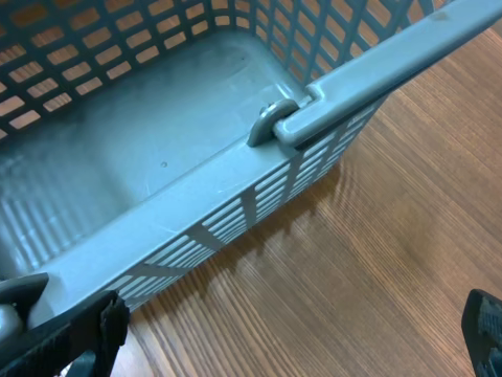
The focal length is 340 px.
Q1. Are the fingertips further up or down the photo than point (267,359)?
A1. up

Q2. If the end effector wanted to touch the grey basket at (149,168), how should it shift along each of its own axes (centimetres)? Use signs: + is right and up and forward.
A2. (-16.0, -7.1, 27.4)

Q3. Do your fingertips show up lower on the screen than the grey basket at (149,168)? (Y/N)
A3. Y

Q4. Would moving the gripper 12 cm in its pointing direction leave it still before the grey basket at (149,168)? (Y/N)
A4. Y

